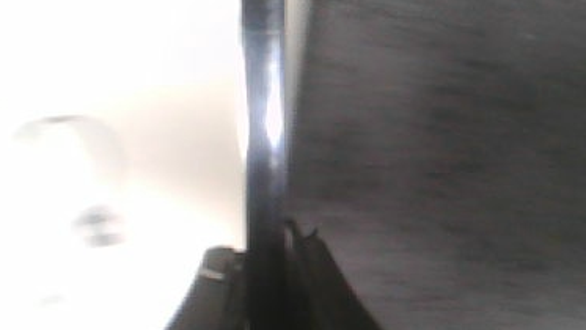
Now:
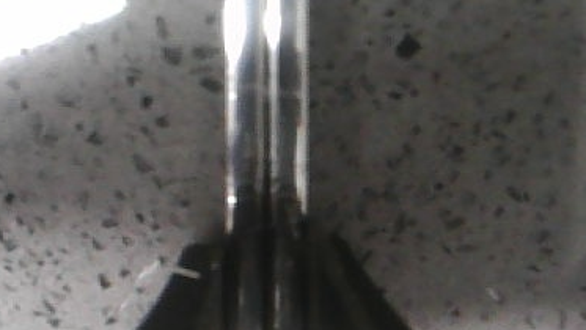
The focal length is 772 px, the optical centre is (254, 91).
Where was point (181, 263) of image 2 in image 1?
on the gripper
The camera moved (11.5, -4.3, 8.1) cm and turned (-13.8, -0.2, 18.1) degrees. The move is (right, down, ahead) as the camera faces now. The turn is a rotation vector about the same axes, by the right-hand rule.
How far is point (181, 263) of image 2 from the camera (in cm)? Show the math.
Match in image 1: it moves with the camera, so can't triangulate
Depth by eye ≈ 10.6 cm
